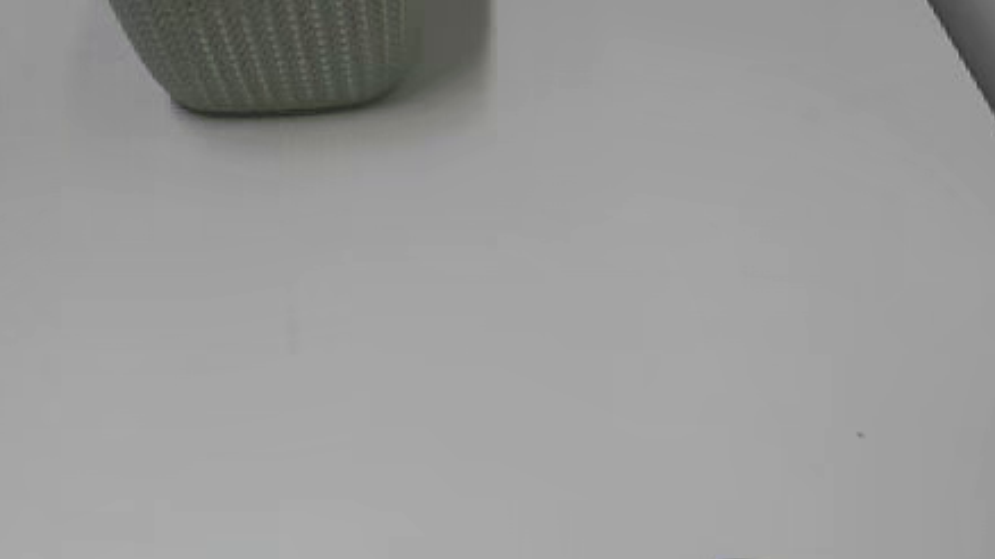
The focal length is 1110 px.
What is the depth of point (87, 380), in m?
0.437
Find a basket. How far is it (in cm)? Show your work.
Position in the image: (312, 42)
Edges: (116, 15), (410, 15)
Size in pixels = 410 - 116 = 294 px
Actual size: about 12.7 cm
Depth = focal length * actual size / size in pixels = 1110 * 12.7 / 294 = 47.9 cm
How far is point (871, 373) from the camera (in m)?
0.422
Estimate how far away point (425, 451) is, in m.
0.408
